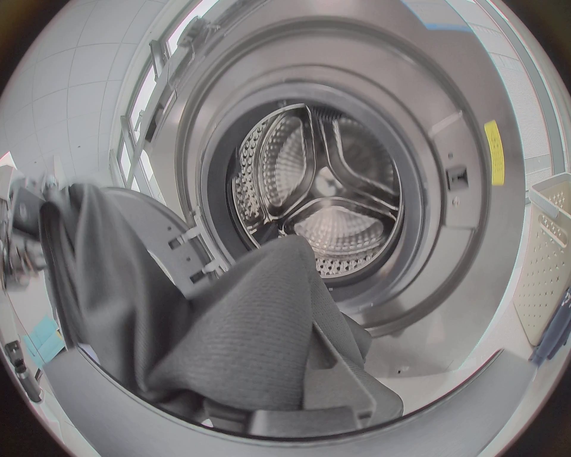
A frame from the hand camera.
Operator: i need the depth for the drum located at (320, 197)
(in inches) Answer in JSON.
Robot: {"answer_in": 18}
Operator: i need the depth for the spot at pixel (305, 138)
(in inches) Answer in JSON.
Robot: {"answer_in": 16}
Operator: i need the depth for the spot at pixel (261, 94)
(in inches) Answer in JSON.
Robot: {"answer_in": 5}
